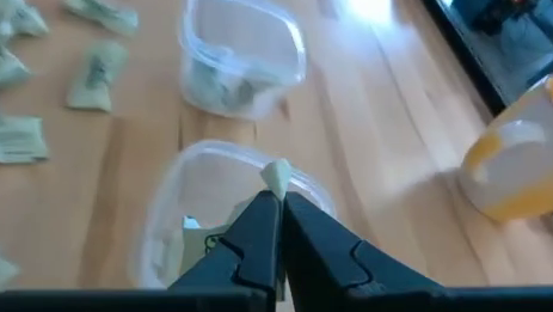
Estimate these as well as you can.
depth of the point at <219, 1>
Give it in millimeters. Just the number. 274
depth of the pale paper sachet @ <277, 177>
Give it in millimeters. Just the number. 107
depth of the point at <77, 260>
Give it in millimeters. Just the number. 181
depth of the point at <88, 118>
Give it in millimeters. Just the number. 229
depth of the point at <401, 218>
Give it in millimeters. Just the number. 295
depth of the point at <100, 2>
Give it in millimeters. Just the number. 292
